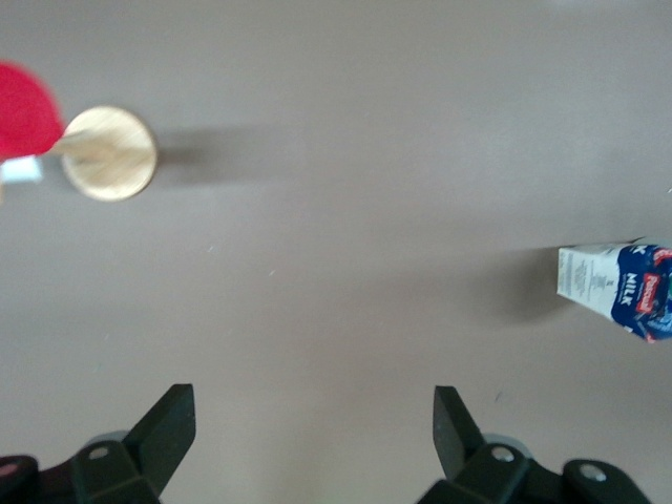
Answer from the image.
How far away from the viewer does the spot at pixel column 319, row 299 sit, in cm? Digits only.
61.3

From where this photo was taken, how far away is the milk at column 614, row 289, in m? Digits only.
0.505

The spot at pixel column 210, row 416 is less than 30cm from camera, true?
No

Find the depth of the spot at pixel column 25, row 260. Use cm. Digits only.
58.7

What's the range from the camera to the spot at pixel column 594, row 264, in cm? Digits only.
54.2

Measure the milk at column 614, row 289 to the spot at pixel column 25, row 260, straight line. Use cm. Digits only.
80.6

